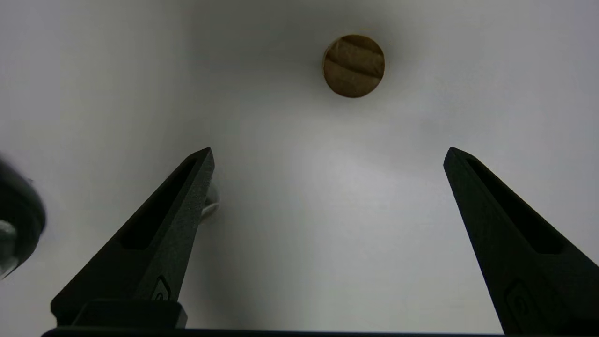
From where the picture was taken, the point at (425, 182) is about 8.3 inches away.
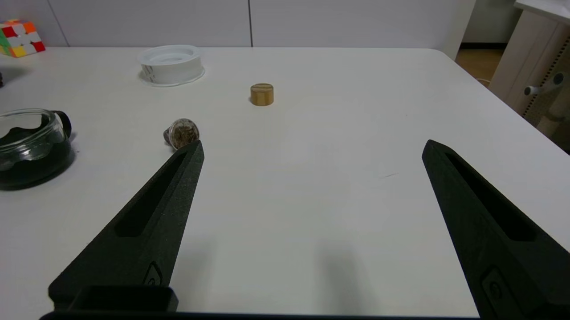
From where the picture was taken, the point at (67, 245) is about 8.8 inches away.
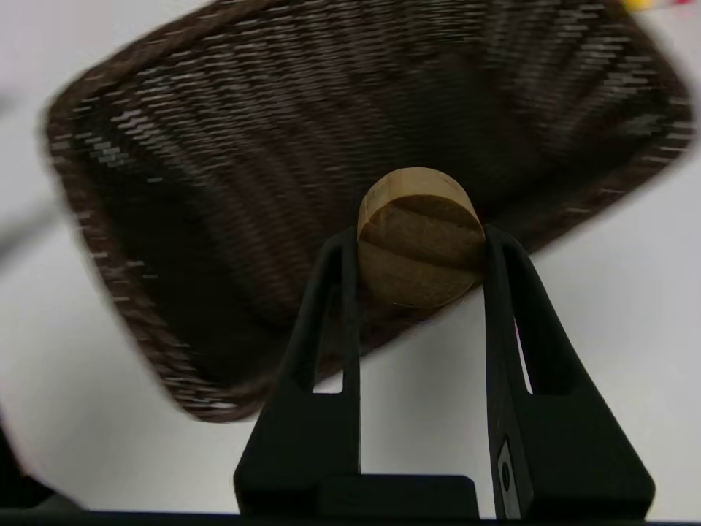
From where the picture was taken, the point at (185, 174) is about 13.4 inches away.
